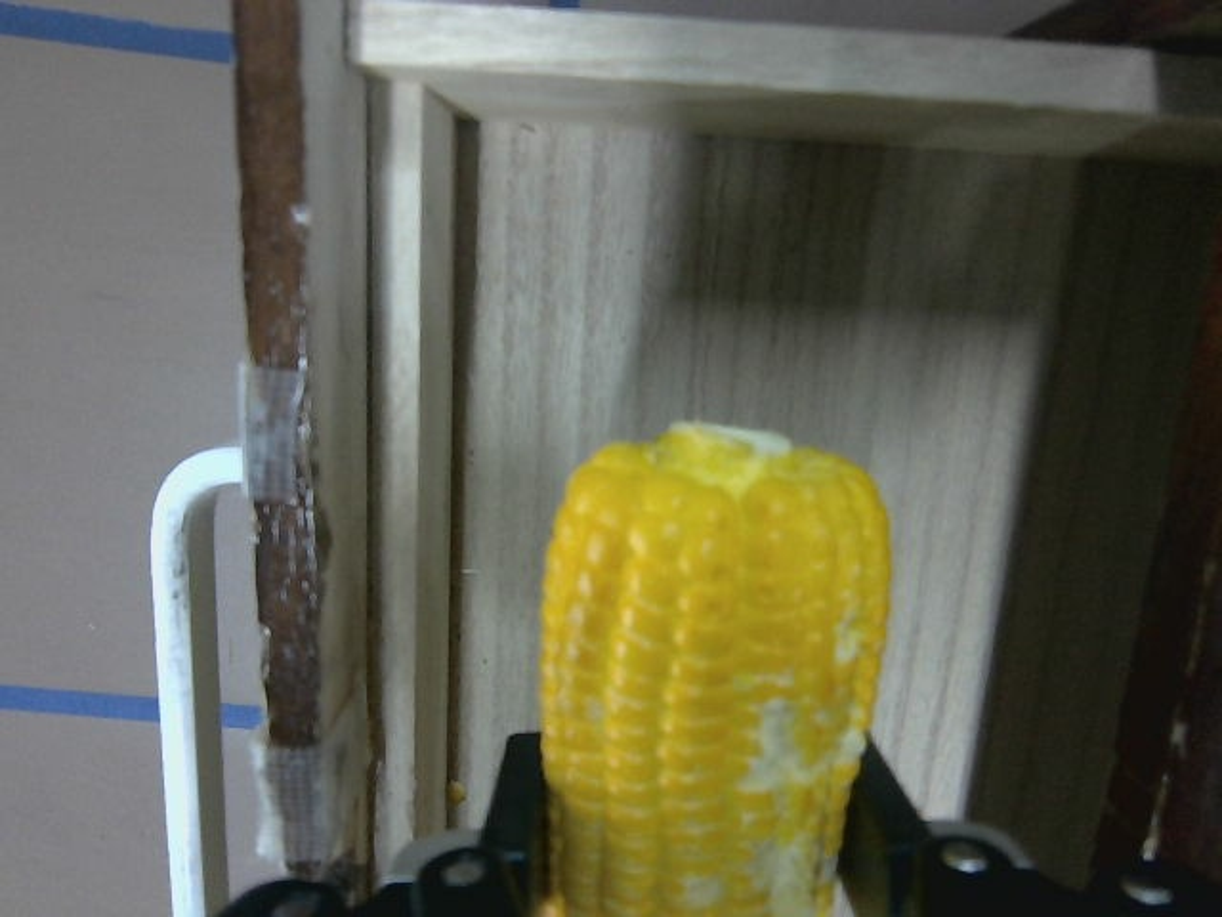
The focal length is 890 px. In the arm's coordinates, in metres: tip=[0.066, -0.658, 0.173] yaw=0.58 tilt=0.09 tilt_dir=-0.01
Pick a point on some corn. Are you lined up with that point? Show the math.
Corn: pixel (718, 562)
Spot straight below the gripper: (684, 779)
Offset right in the image ≈ 0.000 m
Offset up in the image ≈ 0.050 m
Image right, in the arm's axes = (cos(yaw), sin(yaw)) = (cos(0.58), sin(0.58)) = (0.836, 0.548)
Image up, in the arm's axes = (-sin(yaw), cos(yaw)) = (-0.548, 0.836)
Move = offset right × image right + offset up × image up = 0.000 × (0.836, 0.548) + 0.050 × (-0.548, 0.836) = (-0.027, 0.042) m
New position = tip + move = (0.066, -0.658) + (-0.027, 0.042) = (0.039, -0.616) m
Distance to move = √((-0.027)² + 0.042²) = 0.050 m
Lined up (within 0.02 m)? 0.050 ≥ 0.02, so no
